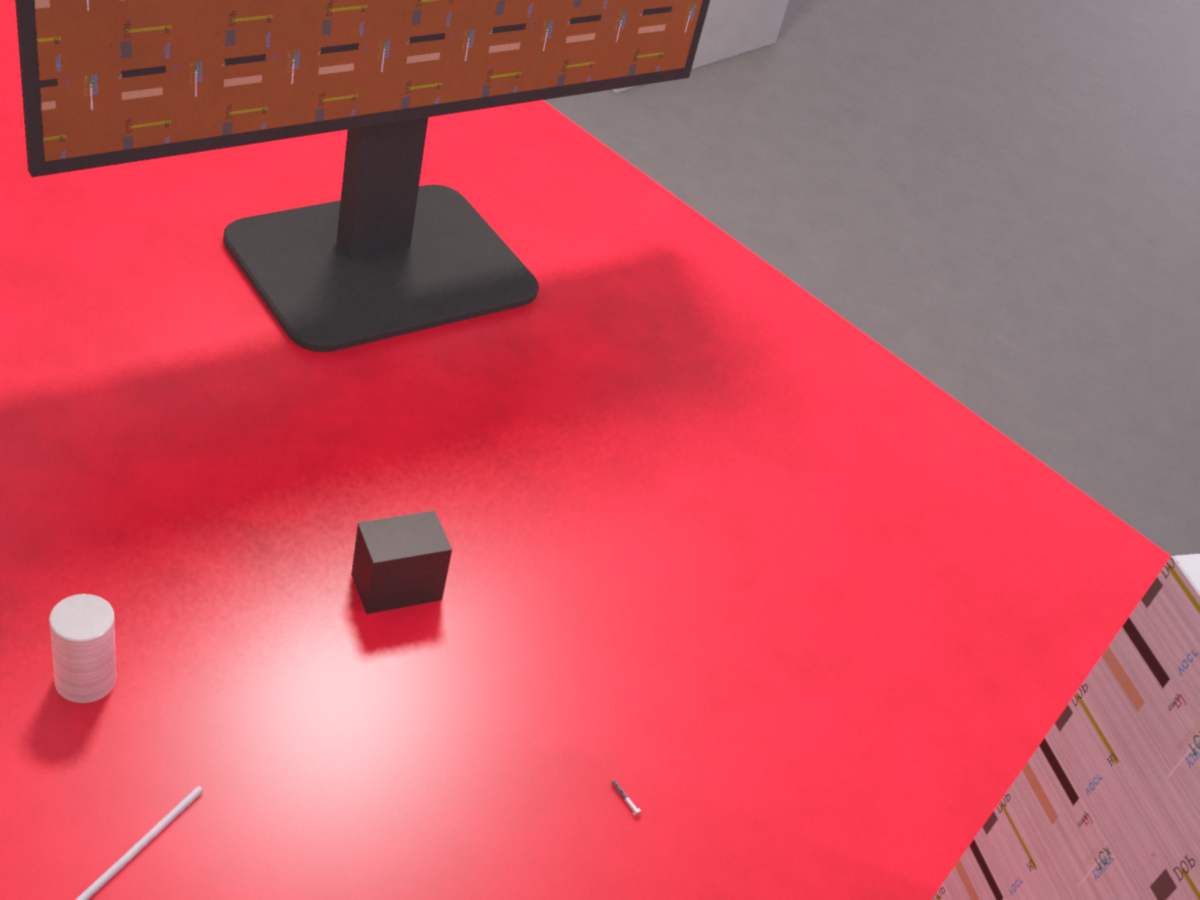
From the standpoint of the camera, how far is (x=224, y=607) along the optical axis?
89.4cm

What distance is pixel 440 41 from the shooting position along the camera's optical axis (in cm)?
105.1

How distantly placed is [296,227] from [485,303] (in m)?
0.170

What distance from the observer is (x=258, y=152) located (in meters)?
1.260

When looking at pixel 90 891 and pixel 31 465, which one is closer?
pixel 90 891

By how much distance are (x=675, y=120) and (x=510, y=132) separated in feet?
5.962

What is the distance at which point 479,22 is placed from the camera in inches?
41.71

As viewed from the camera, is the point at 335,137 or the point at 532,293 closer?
the point at 532,293

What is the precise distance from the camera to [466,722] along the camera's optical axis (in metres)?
0.869

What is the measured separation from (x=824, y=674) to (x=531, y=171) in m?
0.591

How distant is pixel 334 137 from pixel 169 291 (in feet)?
0.895

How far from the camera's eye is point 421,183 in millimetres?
1277

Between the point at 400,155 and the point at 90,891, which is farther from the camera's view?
the point at 400,155

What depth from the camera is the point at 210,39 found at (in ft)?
3.100

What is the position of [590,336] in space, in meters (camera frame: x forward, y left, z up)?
(1.167, 0.008, 0.092)

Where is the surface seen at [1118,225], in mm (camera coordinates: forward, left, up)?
(3186, -1148, 497)

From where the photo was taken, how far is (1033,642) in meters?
1.017
